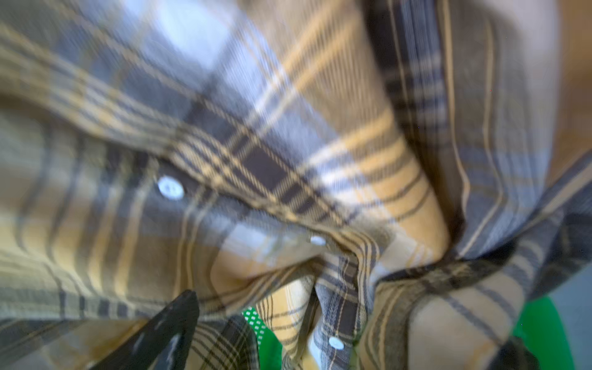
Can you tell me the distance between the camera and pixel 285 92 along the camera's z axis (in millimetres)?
65

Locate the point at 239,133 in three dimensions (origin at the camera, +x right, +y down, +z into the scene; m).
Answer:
(-0.021, -0.017, 0.074)

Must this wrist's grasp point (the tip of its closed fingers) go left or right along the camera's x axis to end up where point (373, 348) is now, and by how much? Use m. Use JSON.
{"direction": "right", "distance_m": 0.023}

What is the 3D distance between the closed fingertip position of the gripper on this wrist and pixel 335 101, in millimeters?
81

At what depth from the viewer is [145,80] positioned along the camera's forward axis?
66 mm

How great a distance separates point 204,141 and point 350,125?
5.2 centimetres

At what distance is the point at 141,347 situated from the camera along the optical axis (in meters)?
0.062

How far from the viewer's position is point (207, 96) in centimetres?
6.9

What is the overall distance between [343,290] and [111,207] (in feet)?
0.357

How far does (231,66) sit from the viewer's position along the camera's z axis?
0.064 meters

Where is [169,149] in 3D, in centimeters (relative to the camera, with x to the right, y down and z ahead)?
(-4.9, -1.2, 8.0)

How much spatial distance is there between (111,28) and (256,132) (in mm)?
50

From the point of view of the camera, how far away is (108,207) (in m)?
0.079

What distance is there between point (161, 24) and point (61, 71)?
0.035 metres

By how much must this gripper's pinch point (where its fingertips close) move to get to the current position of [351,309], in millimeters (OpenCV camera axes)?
(26, 7, 7)

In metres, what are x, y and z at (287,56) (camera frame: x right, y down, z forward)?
(-0.003, -0.035, 0.061)

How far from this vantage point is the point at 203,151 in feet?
0.257

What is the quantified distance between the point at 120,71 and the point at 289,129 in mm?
56

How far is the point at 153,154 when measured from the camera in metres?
0.081

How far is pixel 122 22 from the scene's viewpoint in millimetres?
61
